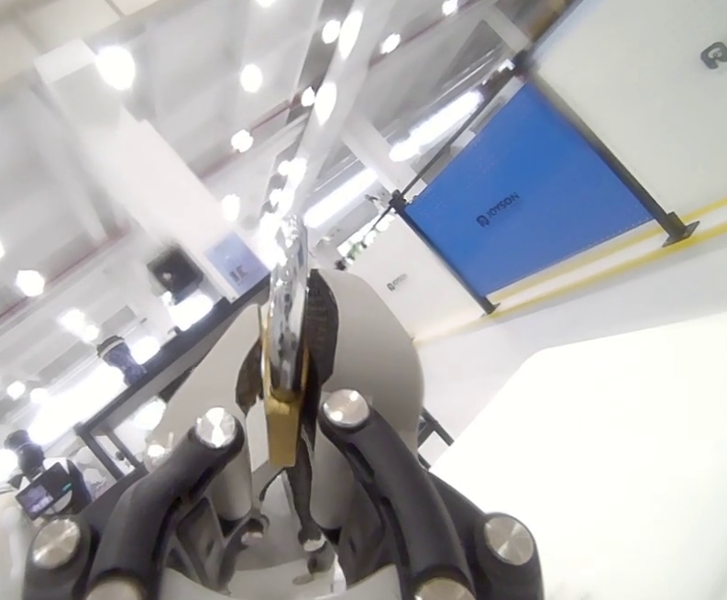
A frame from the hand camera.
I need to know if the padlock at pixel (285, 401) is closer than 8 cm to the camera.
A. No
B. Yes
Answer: A. No
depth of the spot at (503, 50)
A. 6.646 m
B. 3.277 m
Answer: A. 6.646 m
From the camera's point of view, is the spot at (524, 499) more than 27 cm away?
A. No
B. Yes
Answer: B. Yes
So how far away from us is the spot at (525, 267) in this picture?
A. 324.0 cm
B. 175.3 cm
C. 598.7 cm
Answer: A. 324.0 cm
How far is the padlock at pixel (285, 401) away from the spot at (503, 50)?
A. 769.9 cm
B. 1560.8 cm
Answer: A. 769.9 cm
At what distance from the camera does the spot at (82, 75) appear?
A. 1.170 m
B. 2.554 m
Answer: B. 2.554 m
